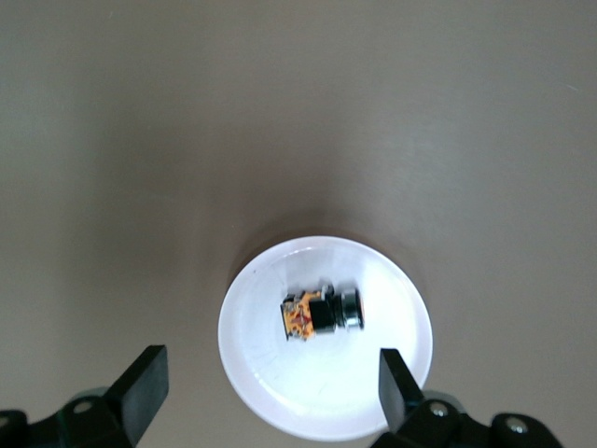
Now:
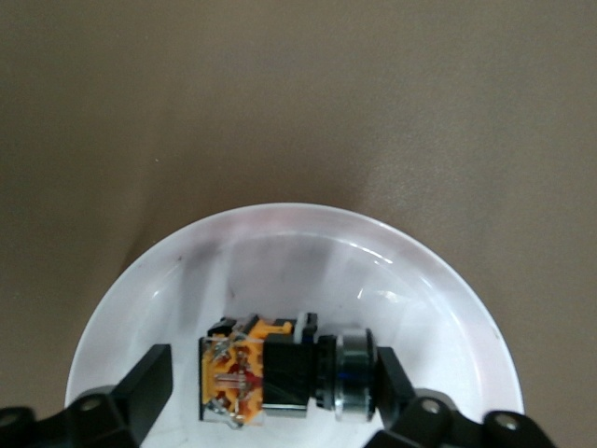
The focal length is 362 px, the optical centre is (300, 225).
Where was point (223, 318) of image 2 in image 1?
[288, 294]
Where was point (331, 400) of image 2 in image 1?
[343, 323]
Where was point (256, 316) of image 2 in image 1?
[304, 291]
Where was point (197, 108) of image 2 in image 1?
[255, 195]
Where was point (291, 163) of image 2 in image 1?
[306, 214]
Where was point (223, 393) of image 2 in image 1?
[295, 327]
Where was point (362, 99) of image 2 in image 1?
[335, 176]
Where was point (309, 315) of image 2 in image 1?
[327, 286]
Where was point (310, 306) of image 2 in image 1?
[328, 282]
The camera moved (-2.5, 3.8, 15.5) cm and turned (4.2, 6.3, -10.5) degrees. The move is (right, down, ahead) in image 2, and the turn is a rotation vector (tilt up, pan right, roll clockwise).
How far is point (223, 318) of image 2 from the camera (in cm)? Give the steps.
In image 1: (288, 294)
Lens distortion: small
With the camera's turn undone = (288, 294) rotated by (-4.2, -6.3, 10.5) degrees = (232, 316)
Disparity in x = 232 − 223 = 9 px, too small to triangulate
Depth ≈ 15.6 cm
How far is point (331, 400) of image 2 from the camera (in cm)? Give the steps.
In image 1: (343, 323)
Lens distortion: small
With the camera's turn undone = (343, 323) rotated by (-4.2, -6.3, 10.5) degrees = (282, 354)
Disparity in x = 282 − 331 = -49 px
Pixels from centre = 282 − 300 = -18 px
Depth = (focal length × move right − pixels from centre × move ahead) ÷ disparity = (362 × (-2.5) − (-18) × 15.5) ÷ (-49) = (-905 − (-279)) ÷ (-49) = -626 ÷ (-49) = 12.8 cm
